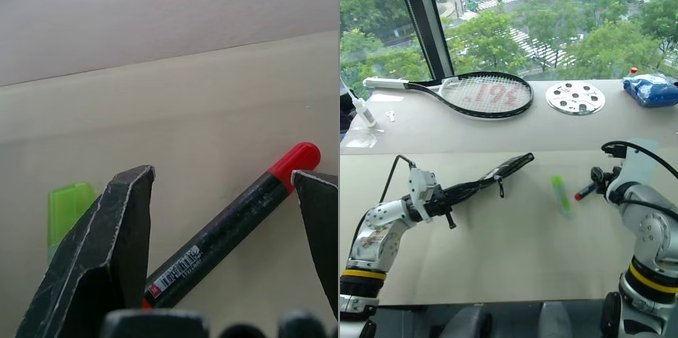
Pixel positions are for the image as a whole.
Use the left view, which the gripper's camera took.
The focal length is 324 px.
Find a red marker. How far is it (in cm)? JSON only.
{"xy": [228, 233], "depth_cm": 15.9}
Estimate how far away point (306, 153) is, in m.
0.173
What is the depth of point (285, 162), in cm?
17.2
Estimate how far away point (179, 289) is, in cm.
15.3
